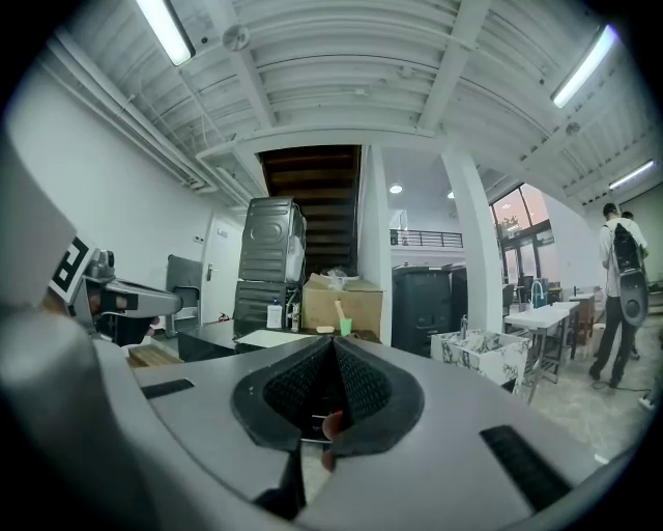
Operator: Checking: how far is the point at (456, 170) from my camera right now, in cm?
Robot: It's 126.3 centimeters away.
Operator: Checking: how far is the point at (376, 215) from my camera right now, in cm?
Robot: It's 140.9 centimeters away.
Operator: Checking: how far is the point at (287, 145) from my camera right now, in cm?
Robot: It's 156.8 centimeters away.
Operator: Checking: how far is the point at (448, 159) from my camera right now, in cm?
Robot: It's 136.0 centimeters away.
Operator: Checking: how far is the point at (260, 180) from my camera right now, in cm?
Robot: It's 220.8 centimeters away.
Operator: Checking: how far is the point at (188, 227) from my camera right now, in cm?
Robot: It's 200.8 centimeters away.
